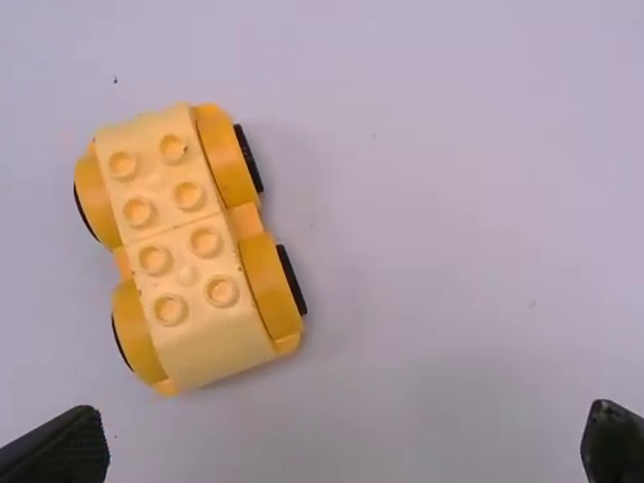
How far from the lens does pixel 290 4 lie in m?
0.21

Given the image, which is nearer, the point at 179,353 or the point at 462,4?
the point at 179,353

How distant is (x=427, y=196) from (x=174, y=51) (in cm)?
12.0

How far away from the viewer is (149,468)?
176mm

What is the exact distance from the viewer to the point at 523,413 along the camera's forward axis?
180mm

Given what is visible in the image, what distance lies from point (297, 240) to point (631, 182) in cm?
13.8

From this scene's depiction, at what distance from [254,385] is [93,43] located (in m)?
0.15

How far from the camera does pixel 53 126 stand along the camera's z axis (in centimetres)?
20.2

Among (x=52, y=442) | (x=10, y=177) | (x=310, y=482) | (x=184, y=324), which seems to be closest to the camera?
(x=52, y=442)

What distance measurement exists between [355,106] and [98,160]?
0.10 m

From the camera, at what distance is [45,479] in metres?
0.08

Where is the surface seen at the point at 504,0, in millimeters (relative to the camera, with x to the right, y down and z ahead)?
(80, -106, 216)

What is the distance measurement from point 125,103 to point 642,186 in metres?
0.21

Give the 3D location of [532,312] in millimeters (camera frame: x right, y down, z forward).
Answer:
(81, 27, 187)

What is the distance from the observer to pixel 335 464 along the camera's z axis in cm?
17.6

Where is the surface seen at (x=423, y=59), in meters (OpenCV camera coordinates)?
(0.043, -0.077, 0.210)

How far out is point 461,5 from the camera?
0.21m

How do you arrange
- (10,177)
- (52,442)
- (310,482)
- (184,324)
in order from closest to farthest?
1. (52,442)
2. (184,324)
3. (310,482)
4. (10,177)

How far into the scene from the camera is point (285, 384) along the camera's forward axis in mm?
182

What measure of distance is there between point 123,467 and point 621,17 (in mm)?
273

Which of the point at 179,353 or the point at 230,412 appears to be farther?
the point at 230,412

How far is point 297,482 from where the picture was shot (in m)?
0.17

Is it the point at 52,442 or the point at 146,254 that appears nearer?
the point at 52,442
